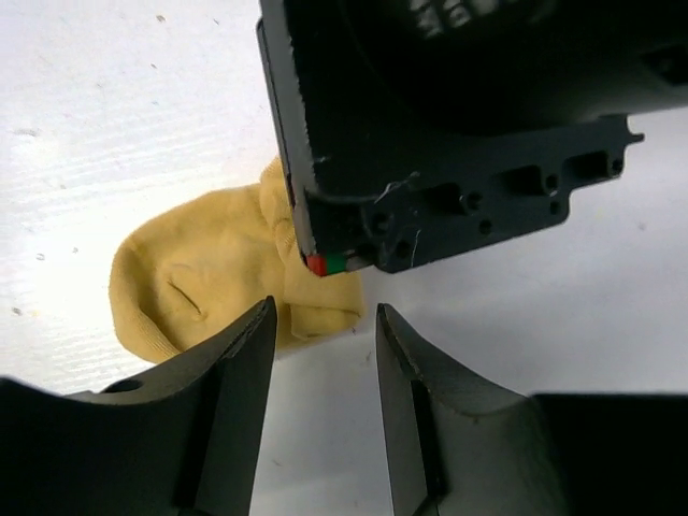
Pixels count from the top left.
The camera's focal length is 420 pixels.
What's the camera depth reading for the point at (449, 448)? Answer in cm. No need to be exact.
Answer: approx. 5 cm
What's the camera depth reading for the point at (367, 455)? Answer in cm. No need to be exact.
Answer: approx. 18 cm
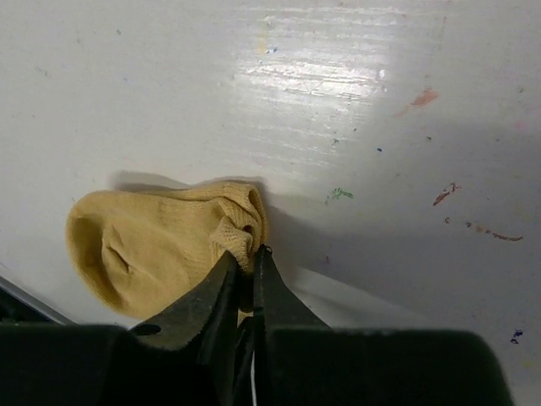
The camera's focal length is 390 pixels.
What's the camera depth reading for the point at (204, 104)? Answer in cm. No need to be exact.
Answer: approx. 13 cm
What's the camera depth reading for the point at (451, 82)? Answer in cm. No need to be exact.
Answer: approx. 9 cm
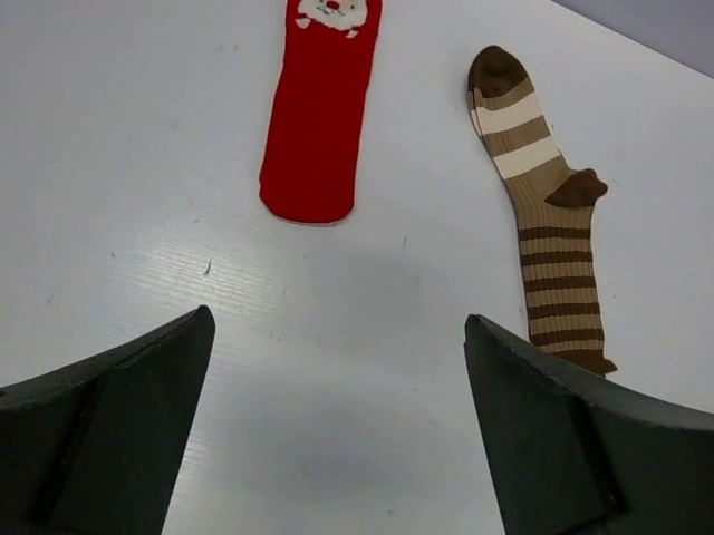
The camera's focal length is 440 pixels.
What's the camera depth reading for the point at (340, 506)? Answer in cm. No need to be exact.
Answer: approx. 34 cm
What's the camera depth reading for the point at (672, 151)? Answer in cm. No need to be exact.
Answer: approx. 47 cm
